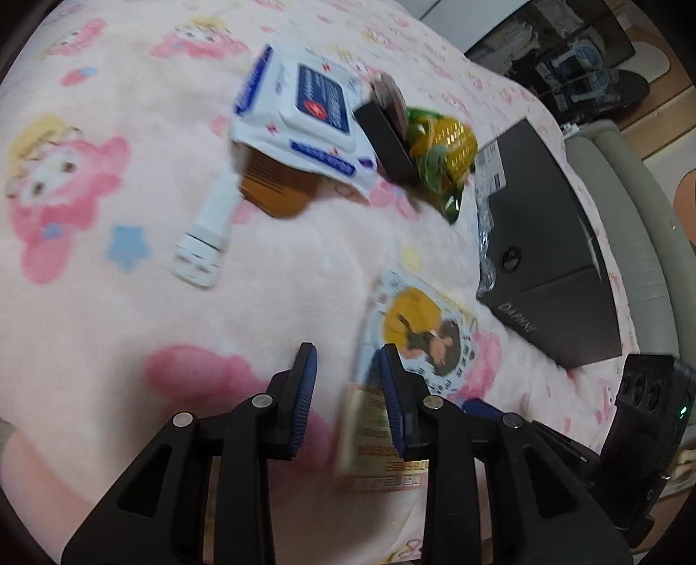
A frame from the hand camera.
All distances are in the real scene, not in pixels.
Straight-line distance, the spot at <451, 316> to the spot at <465, 244>: 0.078 metres.
Relative to the camera, the spot at <451, 316> is deeper than the spot at <215, 144> by 0.050 metres.
The spot at <376, 430> is at a depth of 0.116 metres.
The camera is separated from the spot at <177, 93> by 0.109 metres.
Measured point to point, the spot at <215, 144> and the spot at <376, 430> are 0.171 metres apart.
